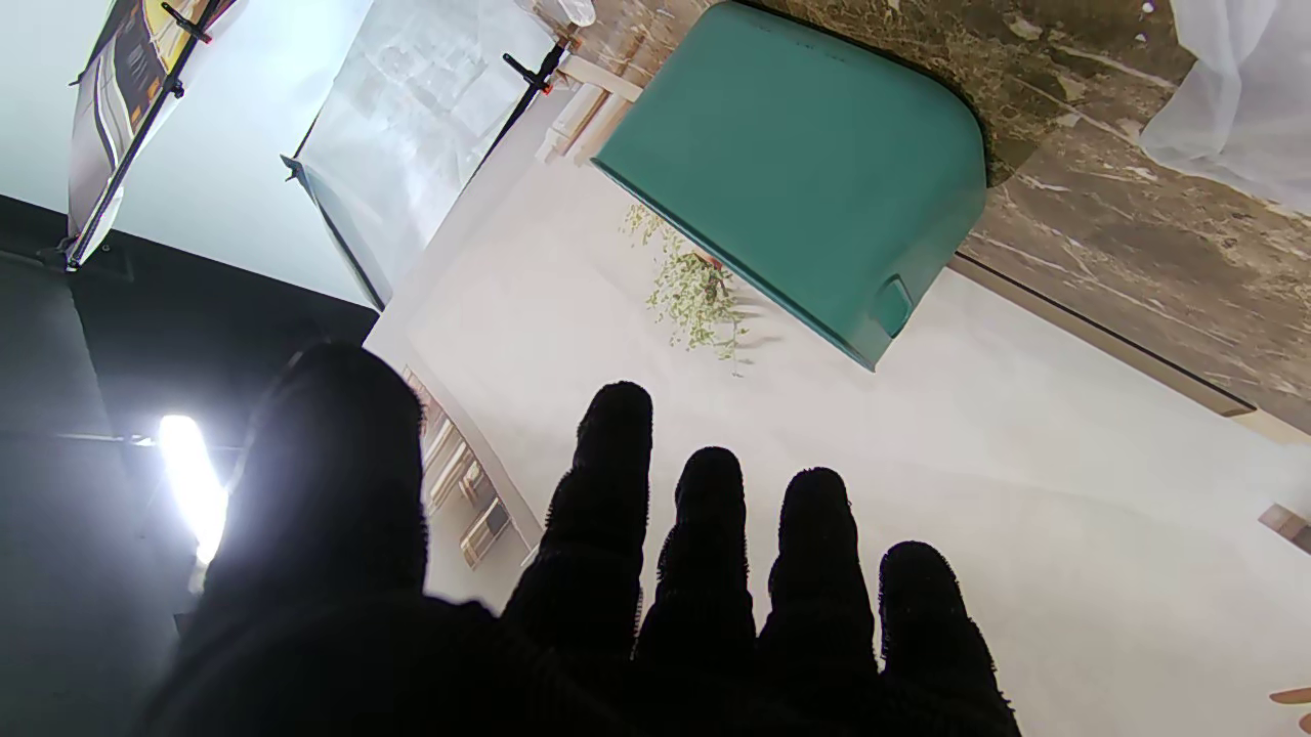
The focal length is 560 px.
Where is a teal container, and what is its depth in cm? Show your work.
Location: (794, 146)
Edge pixels: (729, 268), (883, 57)
Span in pixels = sqrt((883 - 729)^2 + (268 - 57)^2) = 261 px
True span: about 14.3 cm
Distance from the camera = focal length * true span / span in pixels = 560 * 14.3 / 261 = 30.7 cm
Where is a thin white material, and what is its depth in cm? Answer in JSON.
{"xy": [1226, 134], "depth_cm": 19.3}
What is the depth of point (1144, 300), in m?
0.374
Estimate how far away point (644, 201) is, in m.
0.375
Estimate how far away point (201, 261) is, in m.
3.165
